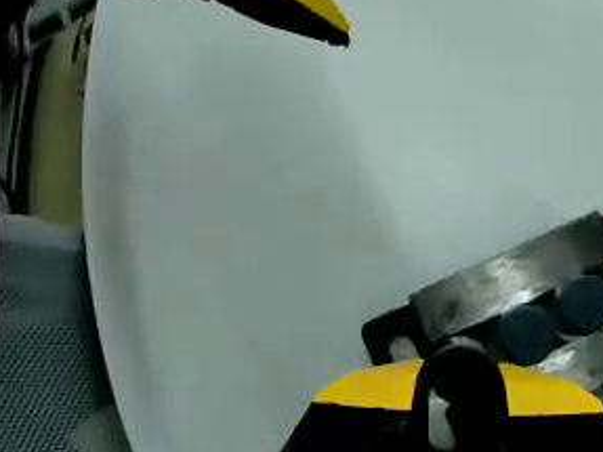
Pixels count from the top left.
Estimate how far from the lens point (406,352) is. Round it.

19 cm

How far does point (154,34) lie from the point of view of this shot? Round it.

32 cm

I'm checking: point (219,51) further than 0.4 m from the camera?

No

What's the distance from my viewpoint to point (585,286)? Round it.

12 cm

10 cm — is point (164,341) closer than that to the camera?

No

